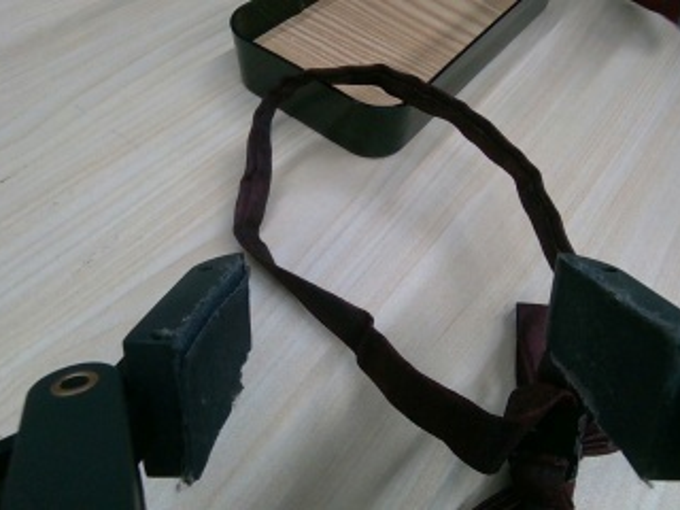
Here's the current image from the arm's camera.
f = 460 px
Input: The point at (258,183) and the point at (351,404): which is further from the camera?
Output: The point at (258,183).
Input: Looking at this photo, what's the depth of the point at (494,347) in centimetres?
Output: Roughly 16.8 centimetres.
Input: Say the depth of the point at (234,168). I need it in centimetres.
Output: Roughly 20.6 centimetres.
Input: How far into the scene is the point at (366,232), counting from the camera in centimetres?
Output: Roughly 19.2 centimetres.
